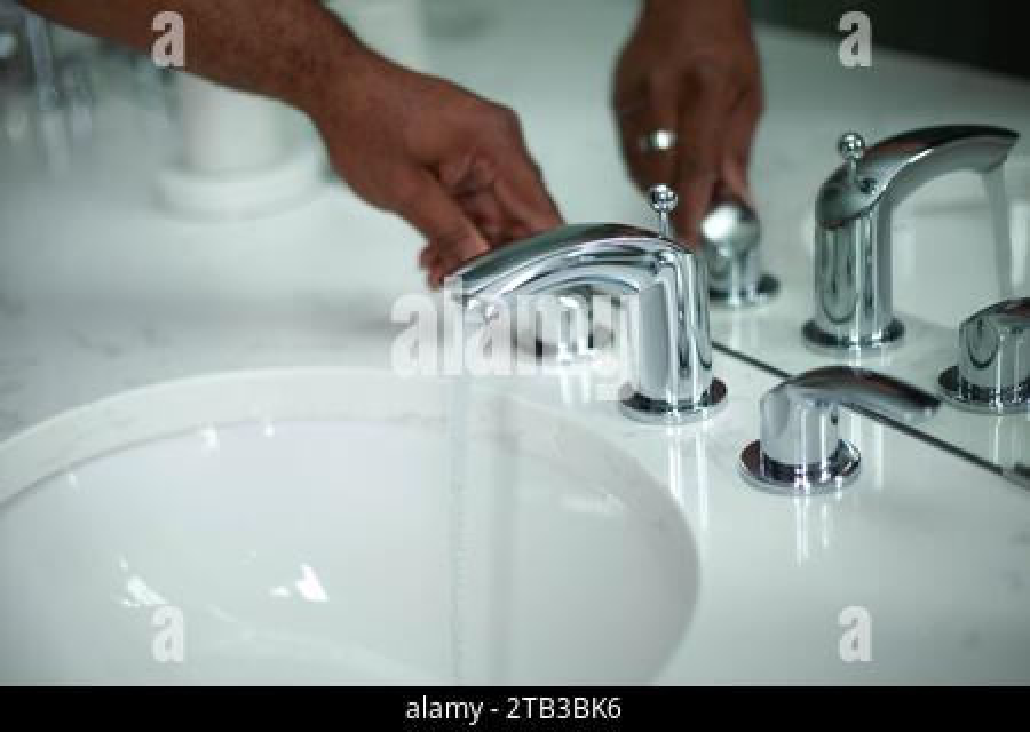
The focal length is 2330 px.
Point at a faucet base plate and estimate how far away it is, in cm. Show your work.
Location: (799, 476)
Edge pixels: (742, 472), (857, 472)
Apparent span = 857 - 742 = 115 px
Physical span ≈ 5.2 cm
Distance from the camera = focal length × physical span / apparent span = 2330 × 5.2 / 115 = 105.4 cm
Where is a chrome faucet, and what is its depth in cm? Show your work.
Location: (621, 275)
Edge pixels: (520, 241), (724, 385)
Apparent span = √((724 - 520)² + (385 - 241)²) = 250 px
Physical span ≈ 11.5 cm
Distance from the camera = focal length × physical span / apparent span = 2330 × 11.5 / 250 = 107.2 cm
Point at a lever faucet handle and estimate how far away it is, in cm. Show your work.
Location: (815, 426)
Edge pixels: (745, 472), (905, 383)
Apparent span = √((905 - 745)² + (472 - 383)²) = 183 px
Physical span ≈ 8.2 cm
Distance from the camera = focal length × physical span / apparent span = 2330 × 8.2 / 183 = 104.4 cm
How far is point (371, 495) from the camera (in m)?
1.179
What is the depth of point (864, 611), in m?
0.970
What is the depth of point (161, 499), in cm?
117.3
